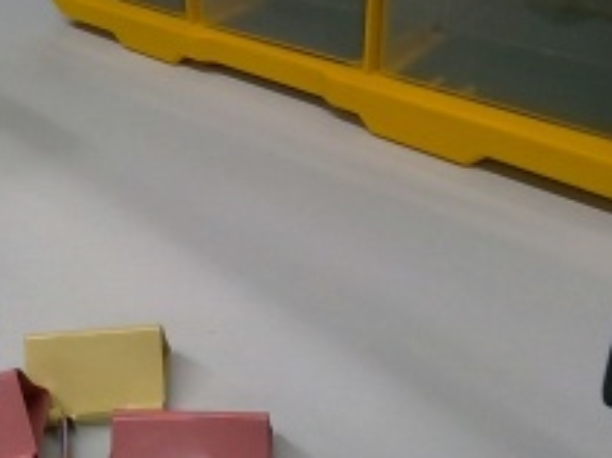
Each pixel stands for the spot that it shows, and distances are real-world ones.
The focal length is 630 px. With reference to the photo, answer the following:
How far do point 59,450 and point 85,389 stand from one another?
0.018 metres

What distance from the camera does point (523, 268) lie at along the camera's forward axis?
233 millimetres

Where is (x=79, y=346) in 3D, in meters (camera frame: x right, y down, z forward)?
(-0.067, 0.035, 0.181)

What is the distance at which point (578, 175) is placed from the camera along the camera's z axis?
0.837 ft

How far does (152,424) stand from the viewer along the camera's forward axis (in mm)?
164

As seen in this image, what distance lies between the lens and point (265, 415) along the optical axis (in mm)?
166

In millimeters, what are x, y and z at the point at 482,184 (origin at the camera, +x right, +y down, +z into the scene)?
(73, -19, 274)

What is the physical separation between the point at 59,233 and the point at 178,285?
6.3cm

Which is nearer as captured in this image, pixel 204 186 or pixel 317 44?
pixel 204 186

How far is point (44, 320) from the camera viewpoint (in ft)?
0.698

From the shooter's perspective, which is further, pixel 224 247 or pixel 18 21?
pixel 18 21

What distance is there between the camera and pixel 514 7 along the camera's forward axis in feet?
0.827

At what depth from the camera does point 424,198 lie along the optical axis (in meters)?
0.266

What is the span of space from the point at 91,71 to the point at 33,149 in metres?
0.092

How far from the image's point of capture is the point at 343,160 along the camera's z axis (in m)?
0.289

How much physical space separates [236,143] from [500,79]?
0.120 metres

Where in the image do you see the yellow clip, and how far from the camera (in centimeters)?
(97, 369), 18.0 centimeters

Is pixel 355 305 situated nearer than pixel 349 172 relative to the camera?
Yes
